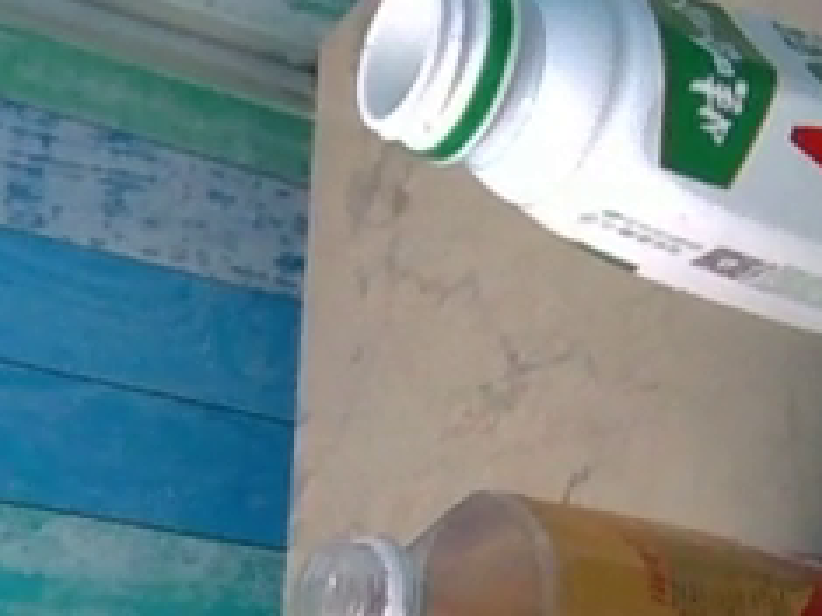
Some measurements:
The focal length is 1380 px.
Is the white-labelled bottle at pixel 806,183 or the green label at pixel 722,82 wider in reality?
The white-labelled bottle
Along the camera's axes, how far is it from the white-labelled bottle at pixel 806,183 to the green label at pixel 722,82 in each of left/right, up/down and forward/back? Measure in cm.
2.2 centimetres left, 1.8 centimetres up, 1.2 centimetres back
